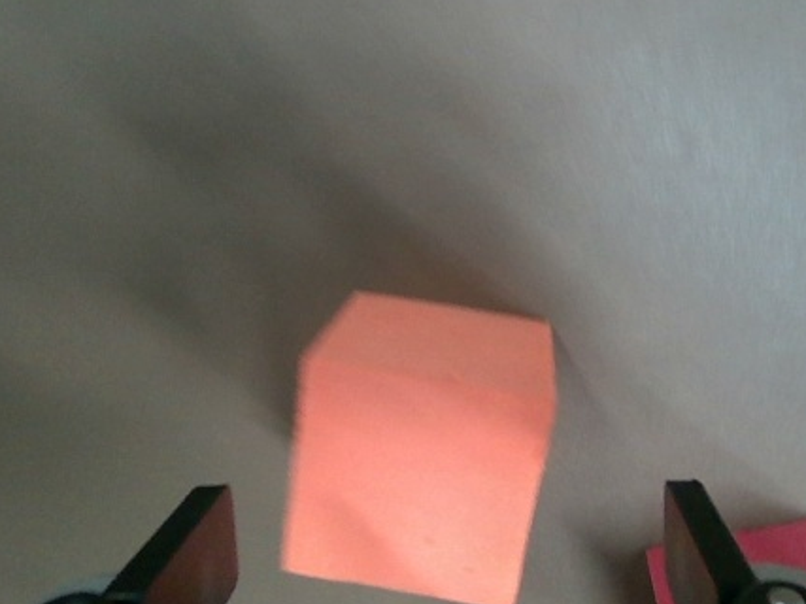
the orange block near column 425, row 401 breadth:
0.059 m.
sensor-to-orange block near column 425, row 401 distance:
0.171 m.
